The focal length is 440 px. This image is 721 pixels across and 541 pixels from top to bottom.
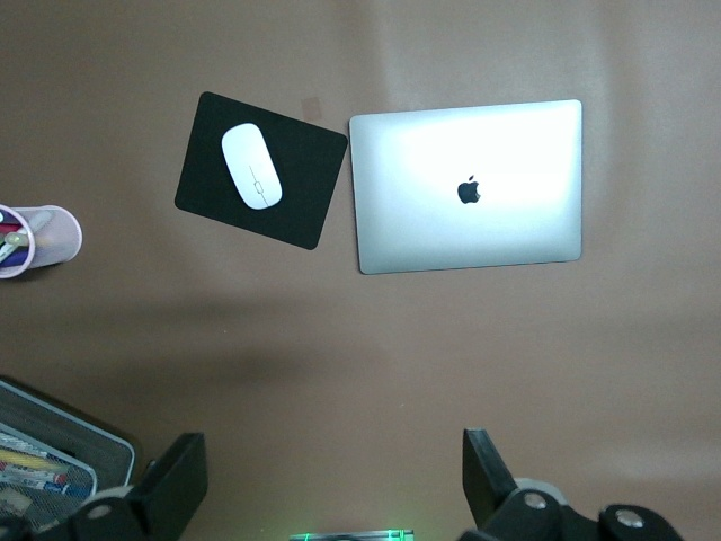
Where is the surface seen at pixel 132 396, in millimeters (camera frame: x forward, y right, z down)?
(655, -350, 182)

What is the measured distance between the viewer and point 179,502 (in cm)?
12.8

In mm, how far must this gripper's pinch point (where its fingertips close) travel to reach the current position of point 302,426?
524

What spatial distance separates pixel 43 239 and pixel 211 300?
221 mm

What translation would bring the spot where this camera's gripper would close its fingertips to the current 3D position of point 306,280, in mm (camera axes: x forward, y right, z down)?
(453, -70, -56)

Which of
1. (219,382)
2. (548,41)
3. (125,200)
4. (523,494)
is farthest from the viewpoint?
(219,382)

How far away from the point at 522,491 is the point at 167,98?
24.92 inches

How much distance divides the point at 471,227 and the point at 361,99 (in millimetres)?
224

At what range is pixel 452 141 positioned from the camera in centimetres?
57.4

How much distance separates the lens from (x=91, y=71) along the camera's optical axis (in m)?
0.578

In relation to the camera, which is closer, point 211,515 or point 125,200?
point 125,200

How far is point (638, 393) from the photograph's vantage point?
0.630 meters

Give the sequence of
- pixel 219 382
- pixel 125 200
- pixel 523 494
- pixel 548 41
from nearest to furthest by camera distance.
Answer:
pixel 523 494 < pixel 548 41 < pixel 125 200 < pixel 219 382

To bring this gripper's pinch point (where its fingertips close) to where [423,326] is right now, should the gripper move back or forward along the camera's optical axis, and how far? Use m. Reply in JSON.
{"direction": "forward", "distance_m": 0.459}

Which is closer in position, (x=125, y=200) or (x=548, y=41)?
(x=548, y=41)

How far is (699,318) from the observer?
1.998ft

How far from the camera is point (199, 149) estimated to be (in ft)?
1.940

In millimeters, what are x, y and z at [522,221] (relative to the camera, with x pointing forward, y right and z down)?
(589, 214, -73)

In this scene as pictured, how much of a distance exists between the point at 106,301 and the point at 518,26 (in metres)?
0.679

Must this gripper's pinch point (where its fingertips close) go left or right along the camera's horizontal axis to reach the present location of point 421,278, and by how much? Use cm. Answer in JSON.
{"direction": "right", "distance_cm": 9.1}

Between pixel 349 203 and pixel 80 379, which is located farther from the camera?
pixel 80 379

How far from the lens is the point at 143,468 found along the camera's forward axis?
2.212 ft

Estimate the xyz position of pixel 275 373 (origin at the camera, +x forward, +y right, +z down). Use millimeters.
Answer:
(642, -130, 145)

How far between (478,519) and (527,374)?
54.5 cm

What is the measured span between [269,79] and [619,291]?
558 millimetres

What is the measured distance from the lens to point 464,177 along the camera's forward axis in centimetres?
58.2

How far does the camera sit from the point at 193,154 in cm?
59.3
